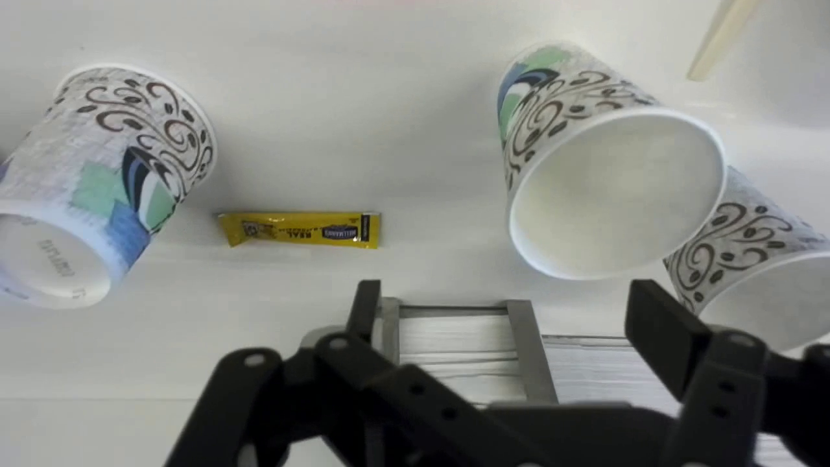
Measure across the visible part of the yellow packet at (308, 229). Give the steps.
True size ≈ 11.0 cm
Edge pixels: (223, 229), (378, 230)
Size in the image = √((378 - 223)² + (230 - 229)²) = 155 px
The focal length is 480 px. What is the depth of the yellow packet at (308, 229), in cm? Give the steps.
Distance = focal length × true size / size in the image = 480 × 11.0 / 155 = 34.1 cm
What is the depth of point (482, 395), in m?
0.360
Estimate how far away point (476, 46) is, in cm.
26.4
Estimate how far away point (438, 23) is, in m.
0.255
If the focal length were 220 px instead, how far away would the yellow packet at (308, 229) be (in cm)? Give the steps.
Distance = focal length × true size / size in the image = 220 × 11.0 / 155 = 15.6 cm
